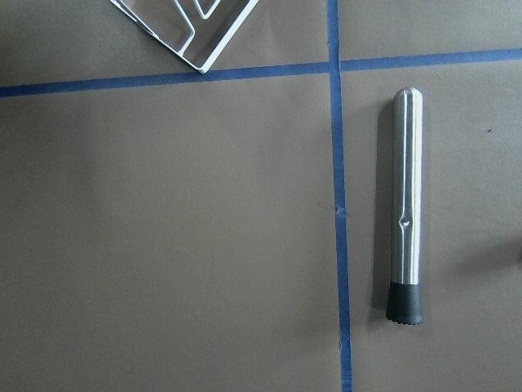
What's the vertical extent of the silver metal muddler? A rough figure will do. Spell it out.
twenty-five millimetres
